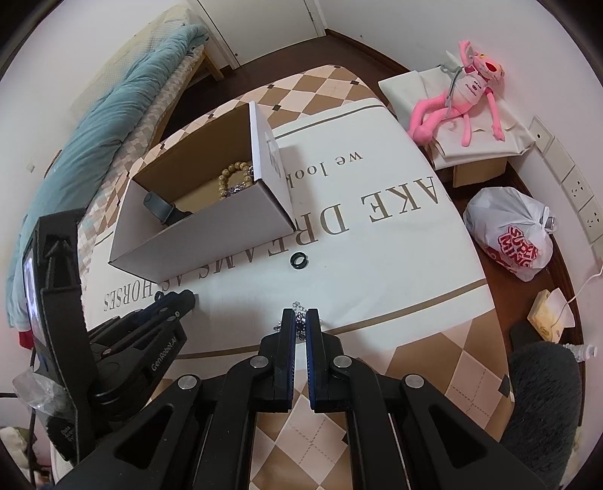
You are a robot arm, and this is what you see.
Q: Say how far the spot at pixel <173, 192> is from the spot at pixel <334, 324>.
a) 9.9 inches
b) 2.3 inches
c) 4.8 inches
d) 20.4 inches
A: a
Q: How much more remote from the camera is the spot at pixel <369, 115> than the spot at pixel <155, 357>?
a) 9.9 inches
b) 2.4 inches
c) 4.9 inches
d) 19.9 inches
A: c
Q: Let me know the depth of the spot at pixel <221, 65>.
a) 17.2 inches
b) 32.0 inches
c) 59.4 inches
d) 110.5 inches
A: c
